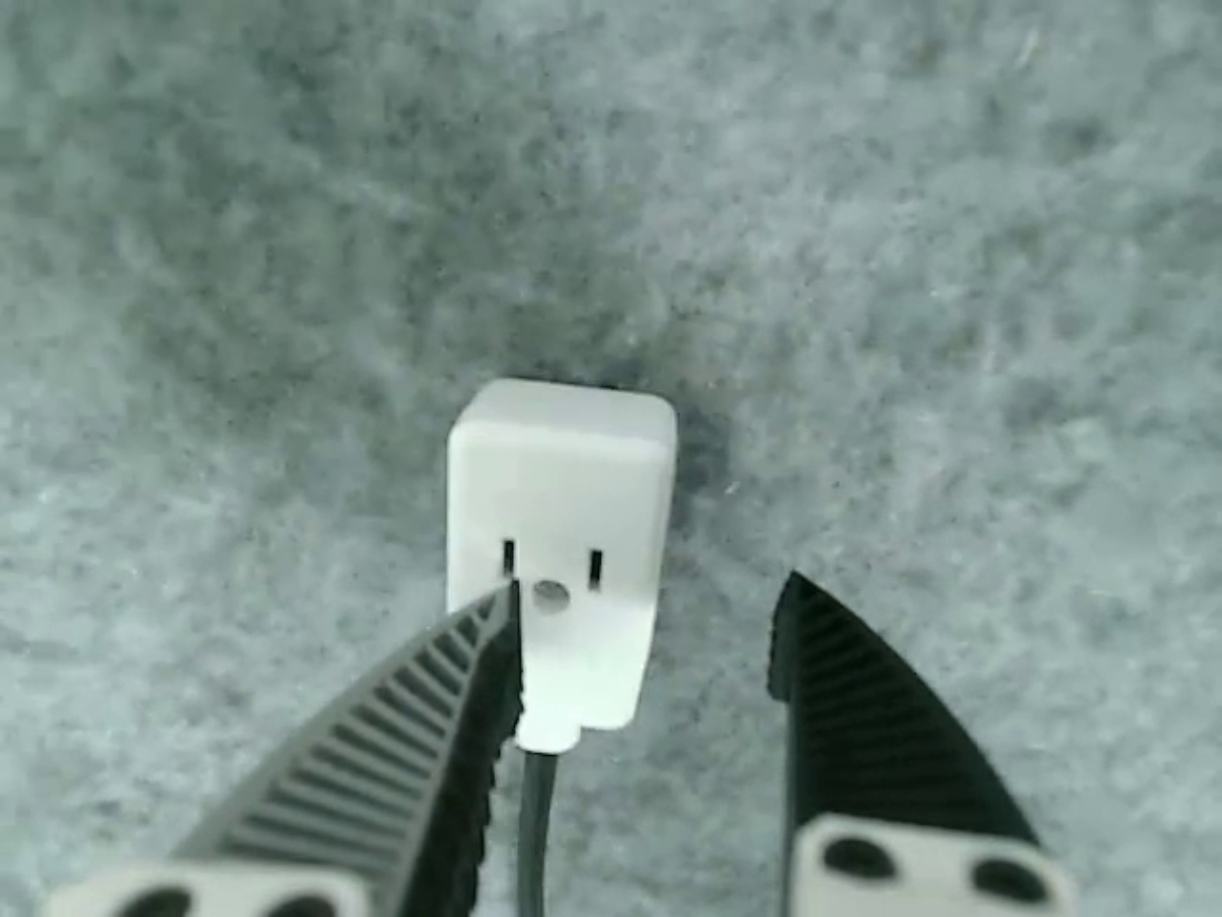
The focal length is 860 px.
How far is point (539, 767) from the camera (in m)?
0.149
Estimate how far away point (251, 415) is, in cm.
12.8
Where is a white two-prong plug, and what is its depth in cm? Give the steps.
Location: (562, 469)
Opposite edges: (447, 557), (658, 580)
Span in the image = sqrt((658 - 447)^2 + (580 - 557)^2) = 212 px
Real span ≈ 2.9 cm
Depth = focal length * real span / span in the image = 860 * 2.9 / 212 = 11.8 cm
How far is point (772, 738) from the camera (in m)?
0.158
